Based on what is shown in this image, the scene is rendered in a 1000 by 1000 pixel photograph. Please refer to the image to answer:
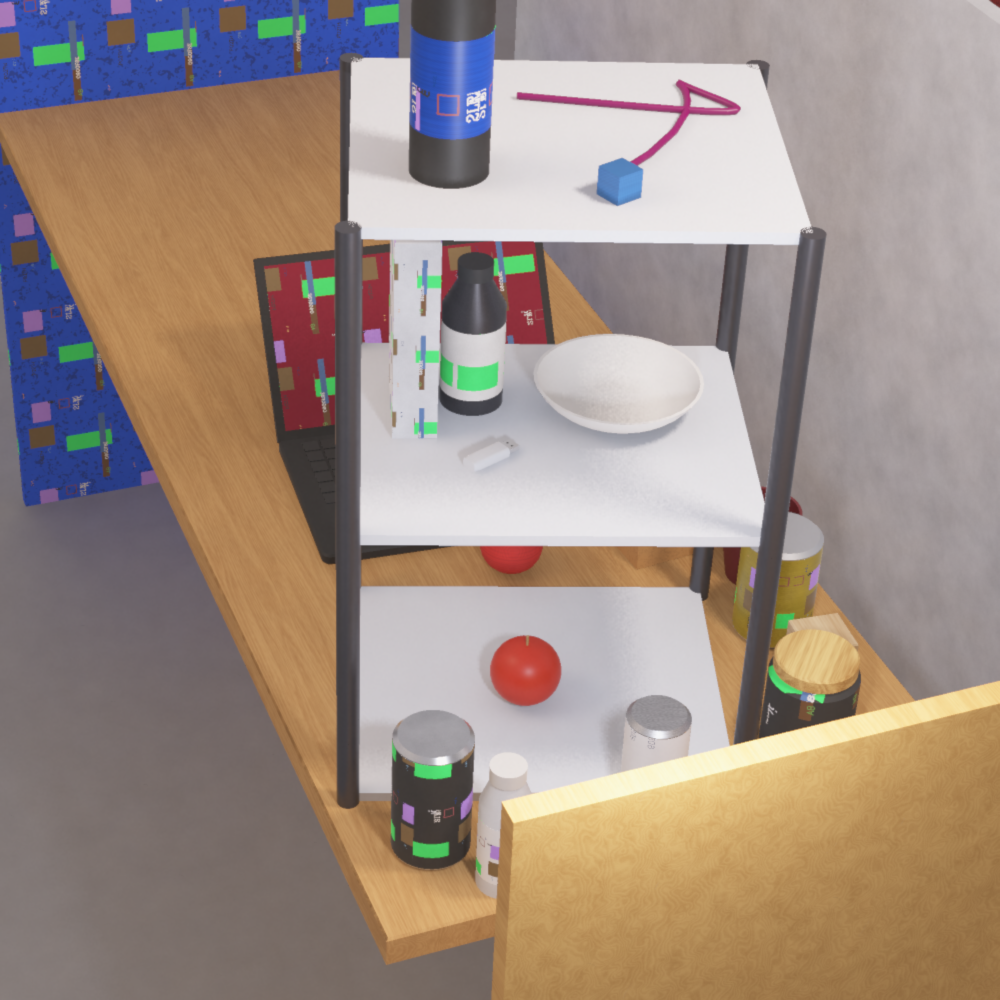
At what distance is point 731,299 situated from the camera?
1.963 metres

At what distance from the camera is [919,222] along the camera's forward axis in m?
2.260

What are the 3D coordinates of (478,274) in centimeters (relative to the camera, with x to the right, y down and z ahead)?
(-1.7, -18.2, 182.8)

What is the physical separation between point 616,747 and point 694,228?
0.540 m

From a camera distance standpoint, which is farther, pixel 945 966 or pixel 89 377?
pixel 89 377

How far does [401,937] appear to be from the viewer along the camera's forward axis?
5.858ft

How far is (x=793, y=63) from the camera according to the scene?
2444 mm

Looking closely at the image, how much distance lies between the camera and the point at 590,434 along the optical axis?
1.877 metres

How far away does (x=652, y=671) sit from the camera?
205.0 centimetres

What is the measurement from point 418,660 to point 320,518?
0.771 feet

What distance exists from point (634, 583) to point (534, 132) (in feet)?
1.908

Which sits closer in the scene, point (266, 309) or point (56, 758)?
point (266, 309)

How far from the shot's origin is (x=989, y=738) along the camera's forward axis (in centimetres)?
150.9

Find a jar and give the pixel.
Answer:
[810,682]

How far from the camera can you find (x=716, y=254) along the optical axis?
2.712 m

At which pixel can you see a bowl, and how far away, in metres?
[618, 382], 1.937 metres

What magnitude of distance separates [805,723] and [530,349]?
40.2cm

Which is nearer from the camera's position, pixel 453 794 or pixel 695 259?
pixel 453 794

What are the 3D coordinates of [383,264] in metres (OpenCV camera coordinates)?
(-0.121, -0.245, 2.350)
